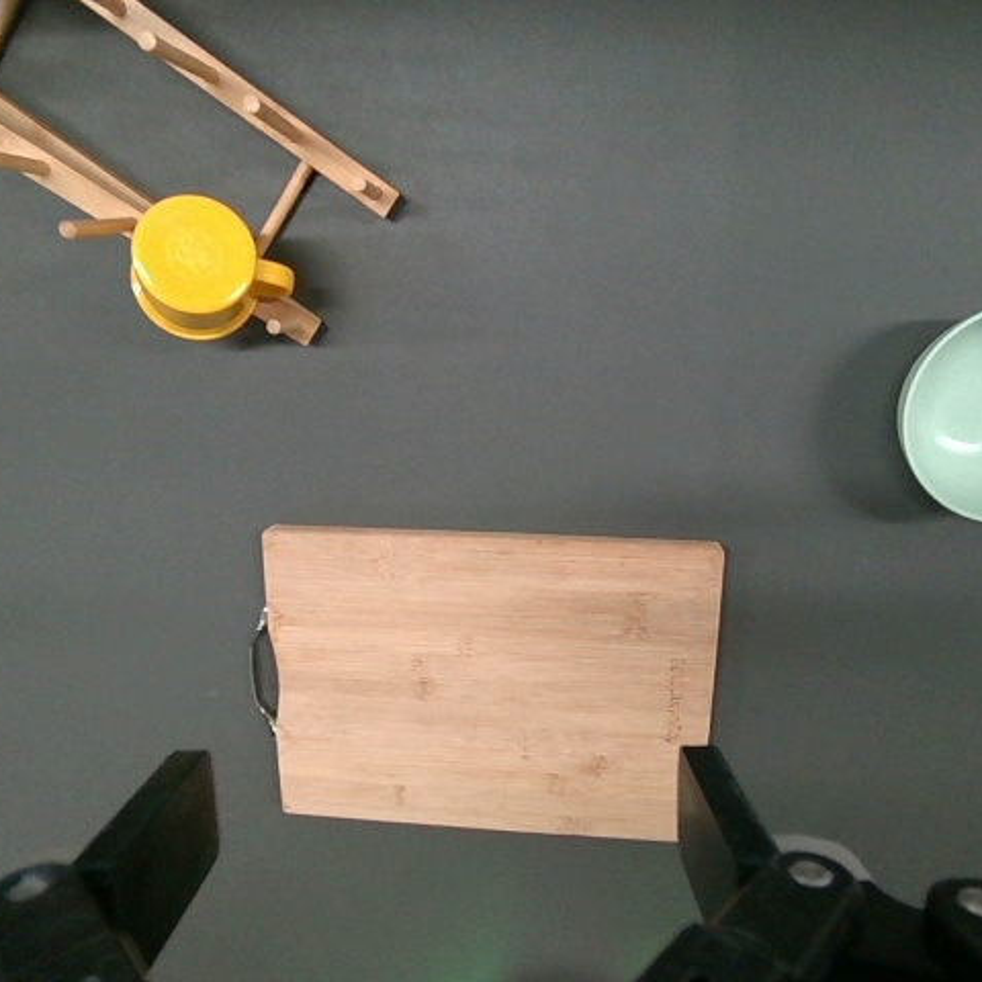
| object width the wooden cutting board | 324 mm |
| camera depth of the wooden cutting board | 591 mm |
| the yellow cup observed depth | 445 mm |
